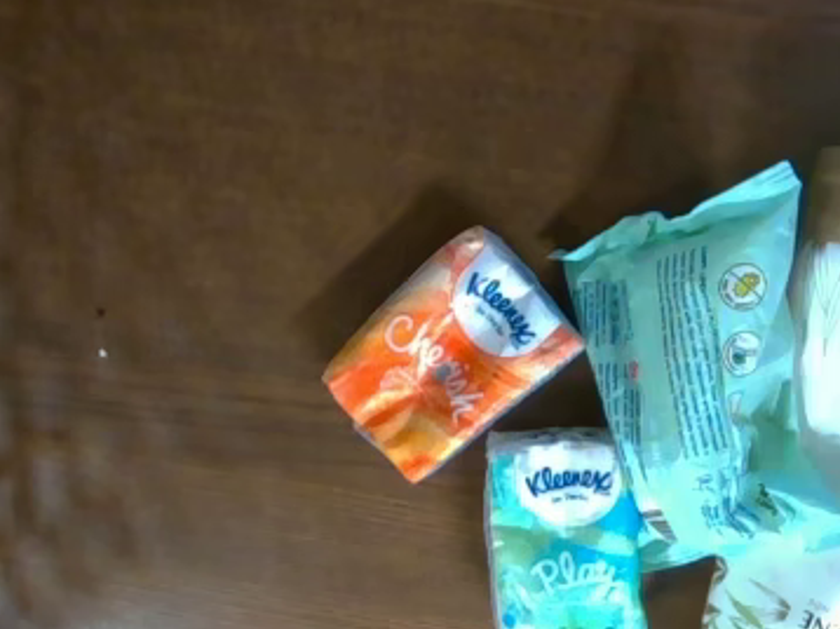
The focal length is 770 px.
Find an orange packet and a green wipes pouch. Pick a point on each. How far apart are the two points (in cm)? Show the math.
Orange packet: at (470, 336), depth ~ 24.9 cm
Green wipes pouch: at (564, 517), depth ~ 25.3 cm
Difference in the image plane ~ 6.7 cm
Depth difference = 25.3 - 24.9 = 0.4 cm
Total distance = sqrt(difference in the image plane**2 + depth difference**2) = sqrt(6.7**2 + 0.4**2) = 6.7 cm
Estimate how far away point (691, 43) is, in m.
0.252
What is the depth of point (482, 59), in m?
0.258
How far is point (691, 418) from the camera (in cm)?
22.9
